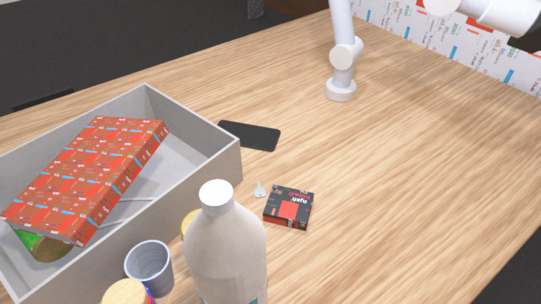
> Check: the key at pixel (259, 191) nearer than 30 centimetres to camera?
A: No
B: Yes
A
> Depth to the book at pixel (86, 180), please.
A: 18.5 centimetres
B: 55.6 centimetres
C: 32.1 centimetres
B
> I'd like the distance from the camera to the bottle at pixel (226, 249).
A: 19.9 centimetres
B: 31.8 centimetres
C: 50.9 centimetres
B
